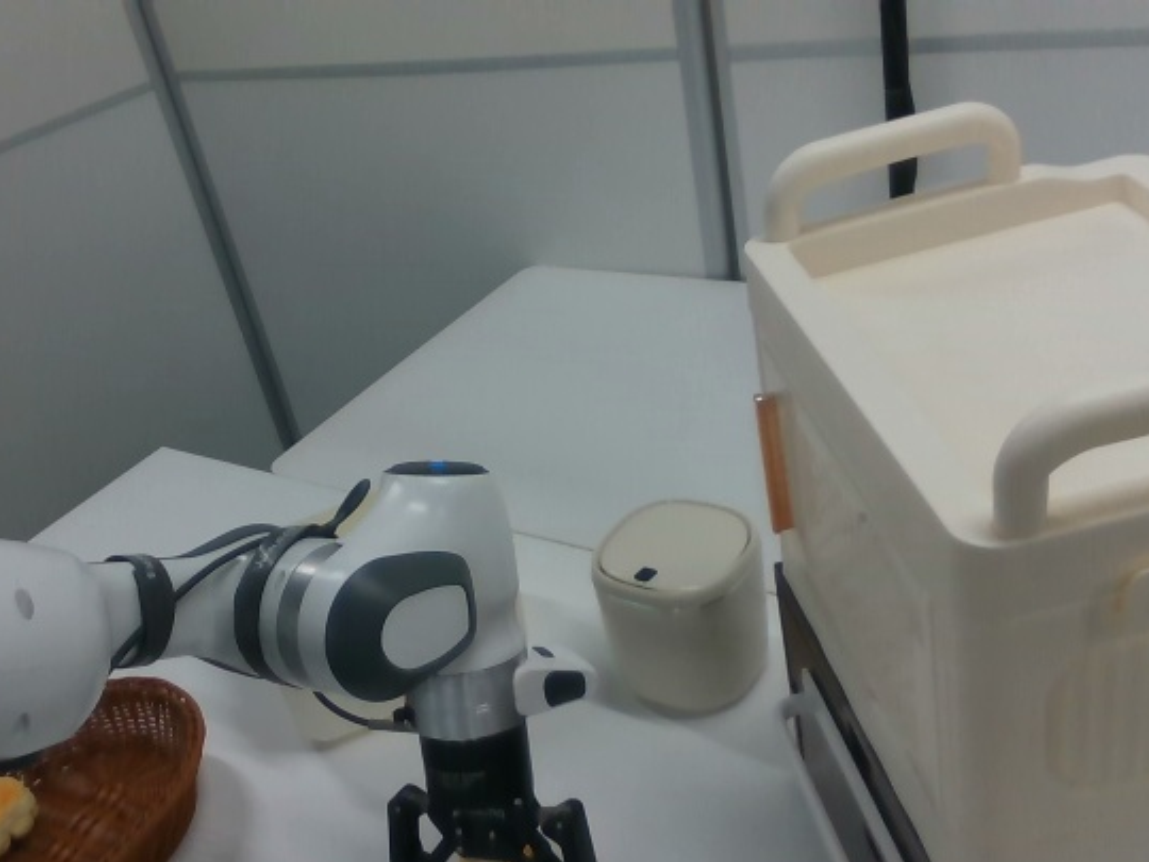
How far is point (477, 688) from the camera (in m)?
0.83
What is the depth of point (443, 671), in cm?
83.2
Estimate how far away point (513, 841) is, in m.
0.88
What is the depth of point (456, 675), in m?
0.83
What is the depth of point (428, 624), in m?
0.77
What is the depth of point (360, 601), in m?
0.74
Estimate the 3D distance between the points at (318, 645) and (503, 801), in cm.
19.7
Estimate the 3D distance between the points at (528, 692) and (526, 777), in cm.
6.5
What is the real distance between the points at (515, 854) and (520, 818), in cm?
2.6
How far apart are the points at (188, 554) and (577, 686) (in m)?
0.27
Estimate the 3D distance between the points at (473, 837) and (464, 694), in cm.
12.7
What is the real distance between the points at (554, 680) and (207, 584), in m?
0.24
